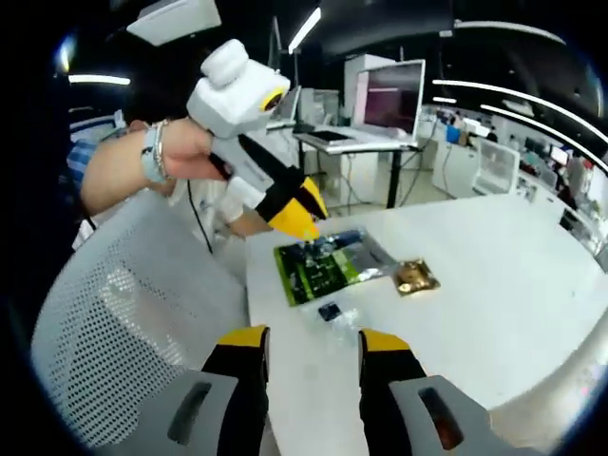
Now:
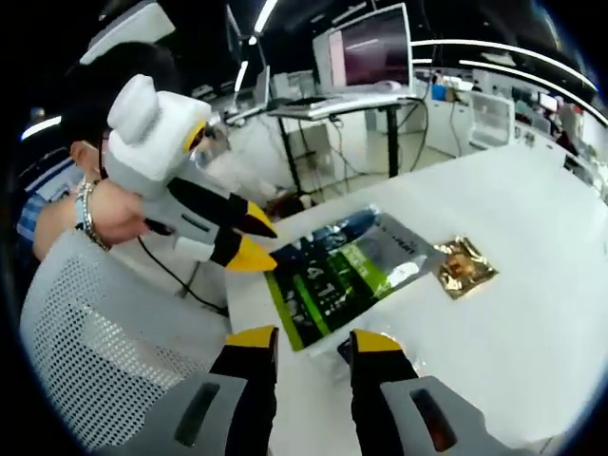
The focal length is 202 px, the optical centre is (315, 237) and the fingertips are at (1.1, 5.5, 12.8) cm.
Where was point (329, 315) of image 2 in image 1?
[316, 290]
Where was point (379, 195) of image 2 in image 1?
[371, 220]
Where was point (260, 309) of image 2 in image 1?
[270, 278]
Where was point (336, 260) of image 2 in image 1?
[327, 259]
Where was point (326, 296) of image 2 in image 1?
[316, 278]
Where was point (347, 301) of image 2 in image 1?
[330, 284]
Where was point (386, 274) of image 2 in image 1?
[358, 272]
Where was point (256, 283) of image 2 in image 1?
[267, 261]
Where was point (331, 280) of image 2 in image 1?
[321, 270]
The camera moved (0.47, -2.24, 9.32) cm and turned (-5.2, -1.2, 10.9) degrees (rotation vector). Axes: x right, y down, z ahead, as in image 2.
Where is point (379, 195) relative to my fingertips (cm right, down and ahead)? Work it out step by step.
Same point in image 1: (371, 220)
Lens distortion: small
Without the rotation = (371, 220) rotated by (5.2, 1.2, -10.9) degrees = (370, 190)
Parallax in x = 370 - 379 = -9 px, too small to triangulate
Depth by eye ~ 27.8 cm
Right of the camera ~ 9.2 cm
Down from the camera ~ -6.2 cm
From the fingertips = (right, down, depth) - fingertips = (9.2, -6.2, 27.8) - (1.1, 5.5, 12.8) = (8.1, -11.7, 15.0) cm
Between the fingers? no
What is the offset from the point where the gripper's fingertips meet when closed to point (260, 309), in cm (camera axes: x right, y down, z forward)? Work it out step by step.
Same point in image 1: (270, 278)
Lens distortion: small
Without the rotation = (270, 278) rotated by (5.2, 1.2, -10.9) degrees = (282, 266)
Parallax in y = 266 - 309 = -43 px
Pixels from centre = 266 - 237 = 29 px
Depth = (focal length * move down - pixels from centre * move ahead) / parallax = (202 * (-2.24) - 29 * 9.32) / (-43) = (-452.48 - 270.28) / (-43) = -722.76 / (-43) = 16.8 cm
Right of the camera ~ -4.9 cm
Down from the camera ~ 6.4 cm
From the fingertips = (right, down, depth) - fingertips = (-4.9, 6.4, 16.8) - (1.1, 5.5, 12.8) = (-6.0, 0.9, 4.0) cm
Between the fingers? no
